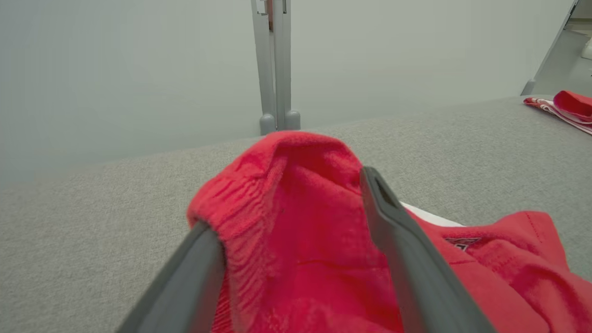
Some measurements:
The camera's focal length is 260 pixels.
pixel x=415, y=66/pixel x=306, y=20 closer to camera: pixel x=306, y=20
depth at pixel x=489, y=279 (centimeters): 13.1
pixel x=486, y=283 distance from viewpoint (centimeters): 12.9
